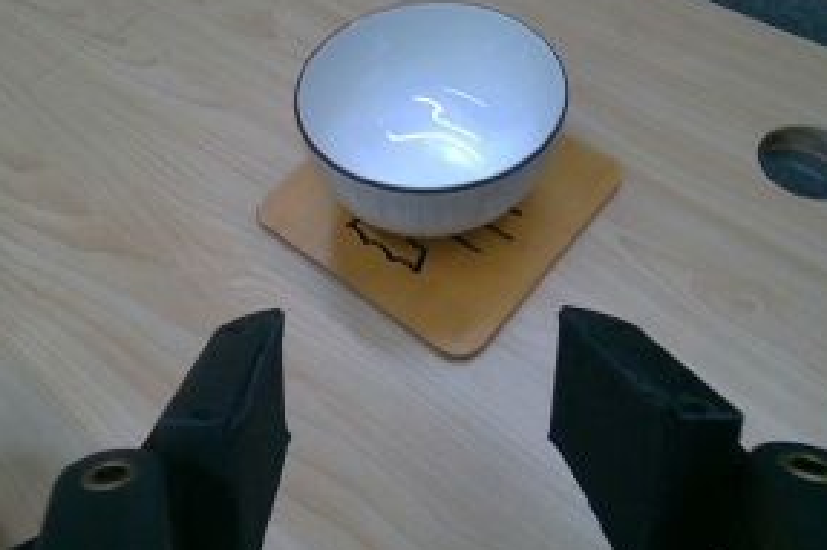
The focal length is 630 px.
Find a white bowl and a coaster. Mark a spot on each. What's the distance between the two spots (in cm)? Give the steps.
White bowl: pixel (433, 84), depth ≈ 28.2 cm
Coaster: pixel (450, 283), depth ≈ 29.6 cm
Gap across the image ≈ 9.0 cm
Depth gap = 29.6 − 28.2 = 1.4 cm
Distance = √(gap across the image² + depth gap²) = √(9.0² + 1.4²) = 9.1 cm
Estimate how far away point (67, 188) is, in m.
0.35
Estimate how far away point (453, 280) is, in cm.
29.7
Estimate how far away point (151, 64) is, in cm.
39.4
